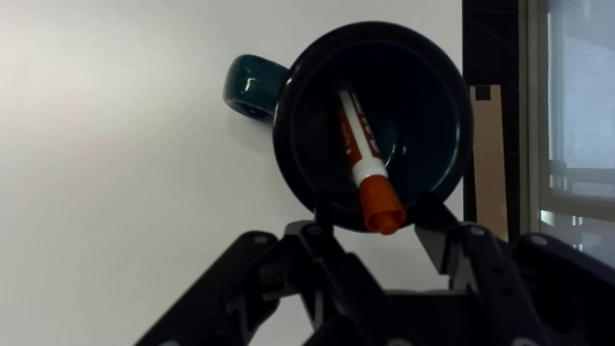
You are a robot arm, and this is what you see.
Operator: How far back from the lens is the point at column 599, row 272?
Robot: 102 millimetres
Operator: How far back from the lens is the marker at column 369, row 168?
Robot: 183 millimetres
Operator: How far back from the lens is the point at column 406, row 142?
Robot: 238 millimetres
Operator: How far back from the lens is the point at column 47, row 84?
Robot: 232 millimetres
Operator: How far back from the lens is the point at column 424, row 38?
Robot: 179 millimetres
